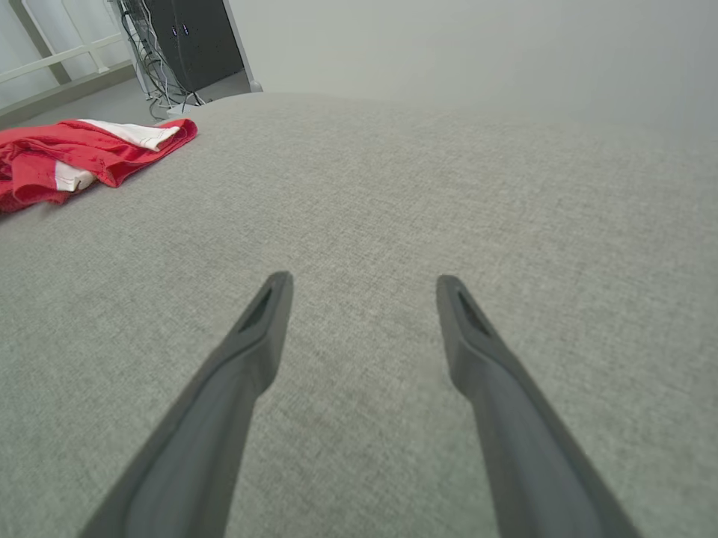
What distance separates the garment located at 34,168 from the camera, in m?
0.280 m.
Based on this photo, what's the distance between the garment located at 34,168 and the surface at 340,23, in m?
0.608 m.
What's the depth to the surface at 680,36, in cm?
40.2 cm.
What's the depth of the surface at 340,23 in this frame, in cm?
69.0 cm.
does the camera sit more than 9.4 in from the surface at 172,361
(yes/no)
No.
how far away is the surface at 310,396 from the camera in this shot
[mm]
130 mm.
